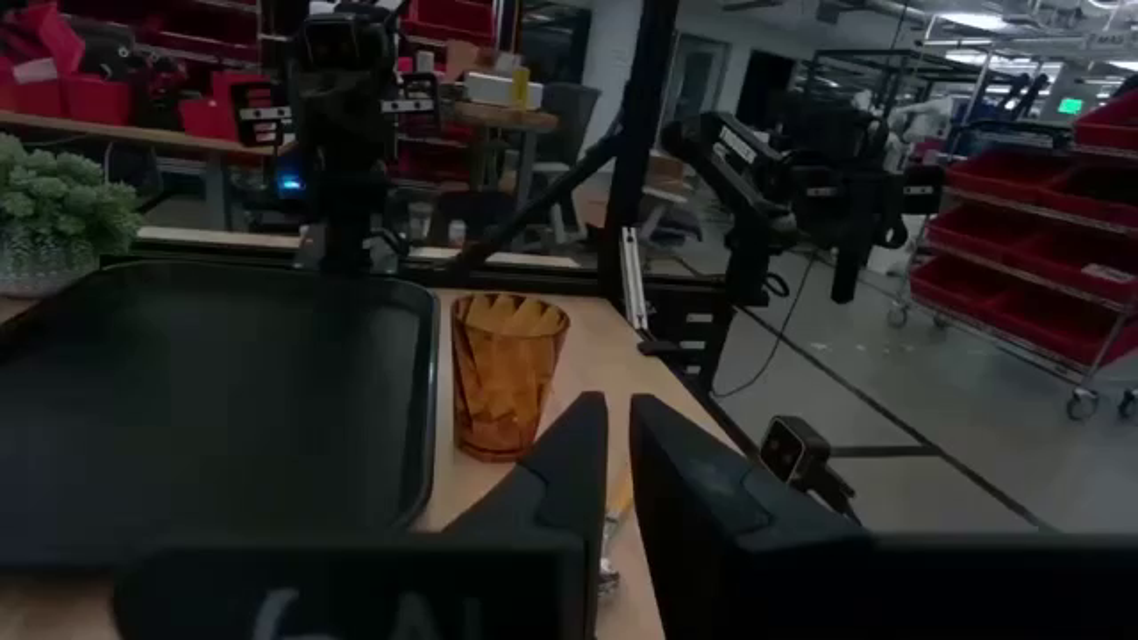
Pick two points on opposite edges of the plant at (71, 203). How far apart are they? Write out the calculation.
True size ≈ 11.2 cm
Edges: (71, 153), (71, 267)
Size in pixels = 267 - 153 = 114 px
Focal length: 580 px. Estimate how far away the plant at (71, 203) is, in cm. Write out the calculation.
Distance = focal length × true size / size in pixels = 580 × 11.2 / 114 = 57.0 cm
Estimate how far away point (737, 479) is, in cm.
7.1
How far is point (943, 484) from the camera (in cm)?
218.3
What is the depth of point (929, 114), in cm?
397.5
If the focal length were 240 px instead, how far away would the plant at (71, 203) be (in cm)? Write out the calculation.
Distance = focal length × true size / size in pixels = 240 × 11.2 / 114 = 23.6 cm
